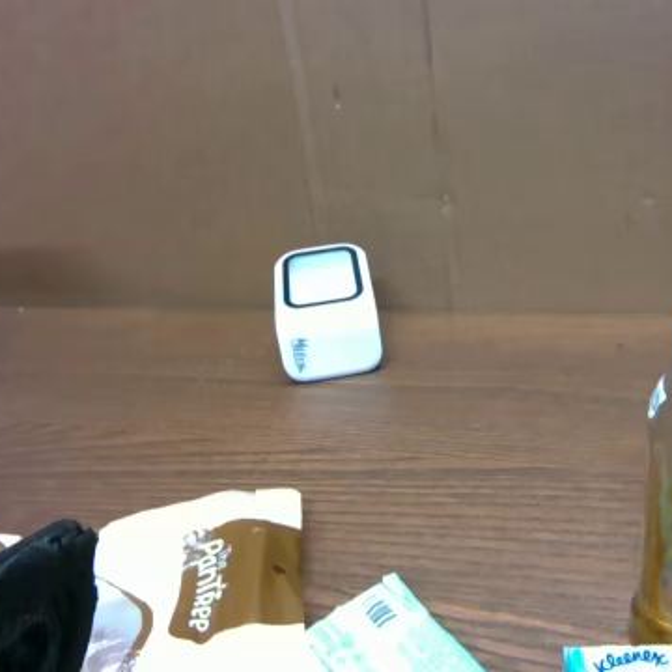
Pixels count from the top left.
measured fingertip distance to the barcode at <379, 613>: 8.6 in
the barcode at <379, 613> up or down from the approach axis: down
